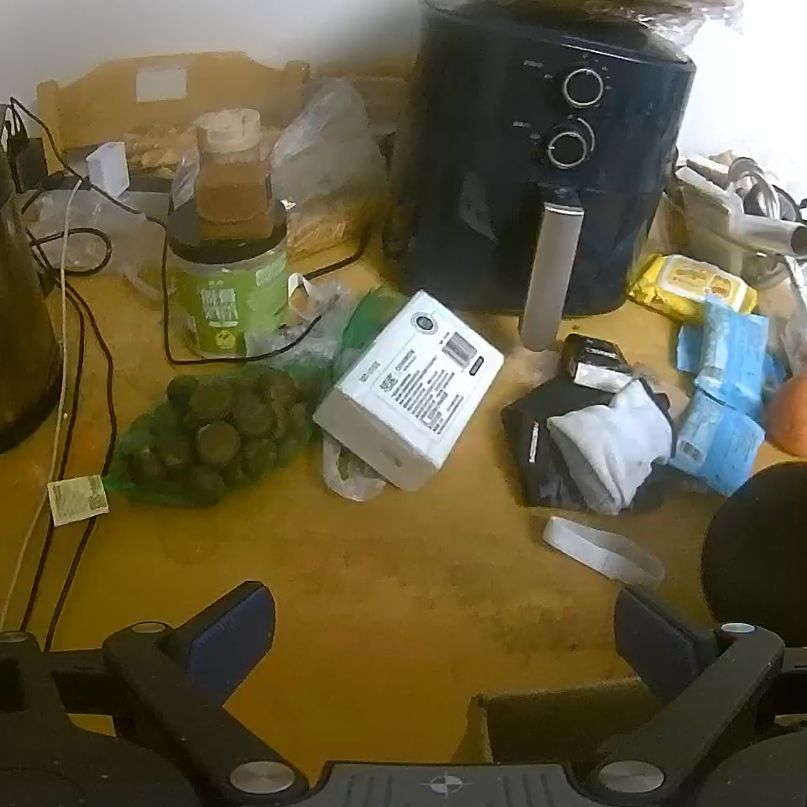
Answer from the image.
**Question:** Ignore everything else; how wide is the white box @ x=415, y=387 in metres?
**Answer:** 0.083 meters

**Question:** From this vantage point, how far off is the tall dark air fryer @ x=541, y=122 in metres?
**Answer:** 0.417 meters

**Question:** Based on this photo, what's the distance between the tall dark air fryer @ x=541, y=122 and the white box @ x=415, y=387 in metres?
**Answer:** 0.222 meters

